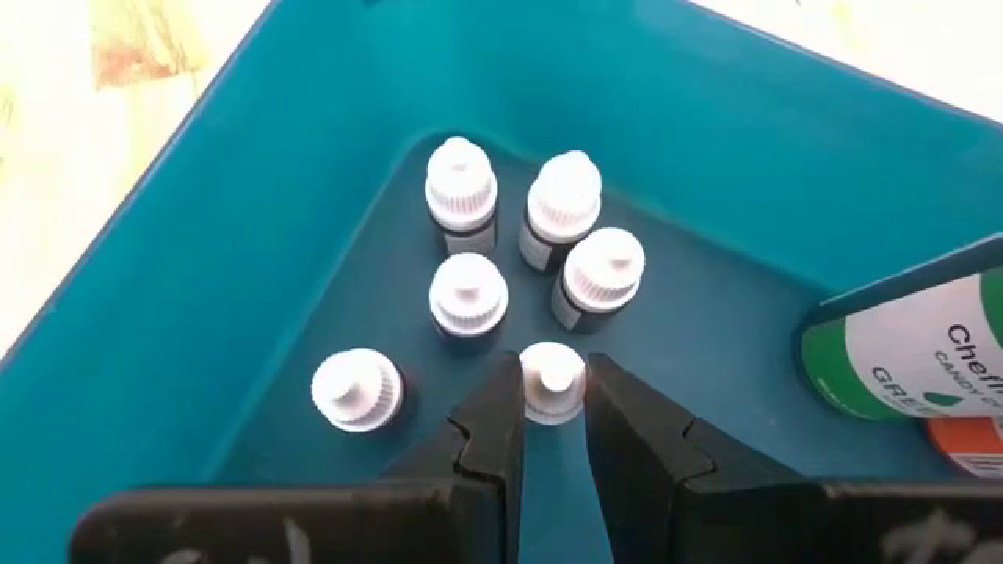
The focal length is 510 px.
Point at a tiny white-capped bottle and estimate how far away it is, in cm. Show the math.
Location: (597, 284)
Edges: (570, 252), (624, 306)
Size in pixels = sqrt((624 - 570)^2 + (306 - 252)^2) = 76 px
Actual size: about 1.7 cm
Distance = focal length * actual size / size in pixels = 510 * 1.7 / 76 = 11.4 cm
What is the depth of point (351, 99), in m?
0.130
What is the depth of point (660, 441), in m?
0.068
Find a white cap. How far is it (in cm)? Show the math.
Location: (356, 386)
Edges: (328, 419), (388, 359)
Size in pixels = sqrt((388 - 328)^2 + (419 - 359)^2) = 85 px
Actual size: about 1.6 cm
Distance = focal length * actual size / size in pixels = 510 * 1.6 / 85 = 9.6 cm
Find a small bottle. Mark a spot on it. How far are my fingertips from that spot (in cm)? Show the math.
Where the fingertips would meet: at (551, 372), depth: about 10.9 cm
Small bottle: at (461, 182), depth: about 11.2 cm
Forward = object depth - fingertip depth = 11.2 - 10.9 = 0.3 cm
Right of the fingertips: about -1.9 cm
Down from the fingertips: about -4.1 cm
Total distance = sqrt(forward^2 + right^2 + down^2) = sqrt(0.3^2 + (-1.9)^2 + (-4.1)^2) = 4.5 cm
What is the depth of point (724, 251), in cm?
14.9
